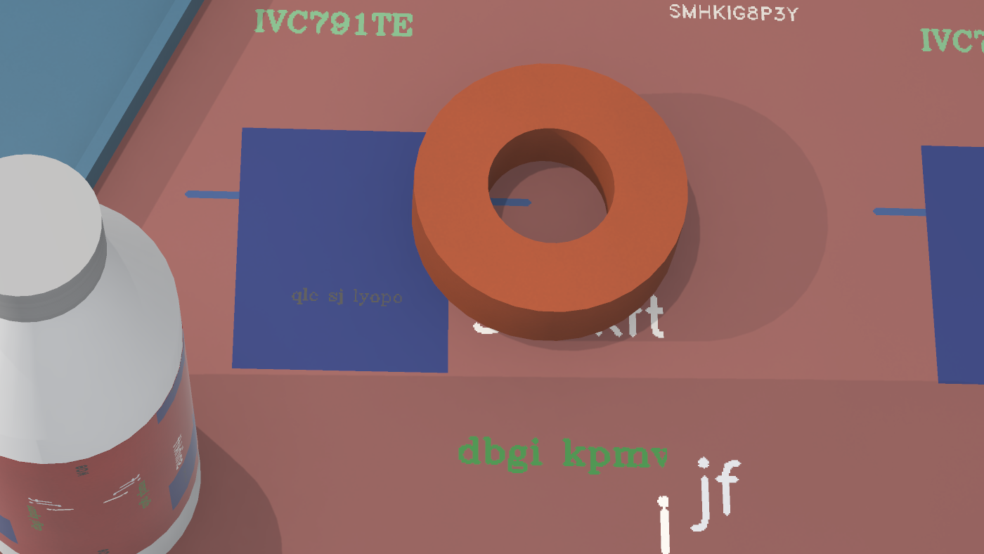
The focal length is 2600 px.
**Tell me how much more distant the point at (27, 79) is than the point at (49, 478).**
123 mm

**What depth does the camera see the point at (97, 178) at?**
667 mm

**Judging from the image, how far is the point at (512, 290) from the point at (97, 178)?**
113 mm

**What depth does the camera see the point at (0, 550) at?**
627 mm

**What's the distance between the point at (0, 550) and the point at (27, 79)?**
127 mm

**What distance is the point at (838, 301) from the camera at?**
667 mm

